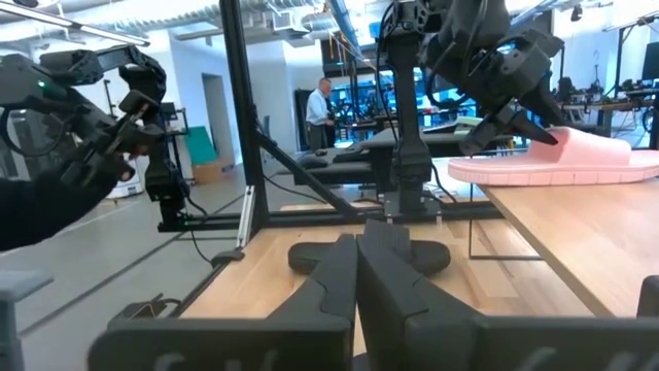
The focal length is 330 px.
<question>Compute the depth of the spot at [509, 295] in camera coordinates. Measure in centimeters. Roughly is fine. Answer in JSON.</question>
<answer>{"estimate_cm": 45}</answer>
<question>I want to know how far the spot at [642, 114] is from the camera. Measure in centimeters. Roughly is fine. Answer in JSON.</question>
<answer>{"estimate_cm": 377}</answer>
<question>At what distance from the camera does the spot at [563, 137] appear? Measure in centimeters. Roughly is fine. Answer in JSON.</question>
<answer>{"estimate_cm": 44}</answer>
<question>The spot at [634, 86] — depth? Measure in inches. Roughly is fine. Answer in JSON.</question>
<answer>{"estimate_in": 148}</answer>
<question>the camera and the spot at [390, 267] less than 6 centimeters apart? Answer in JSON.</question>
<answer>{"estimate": false}</answer>
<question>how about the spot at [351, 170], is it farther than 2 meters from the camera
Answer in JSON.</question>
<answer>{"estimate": false}</answer>
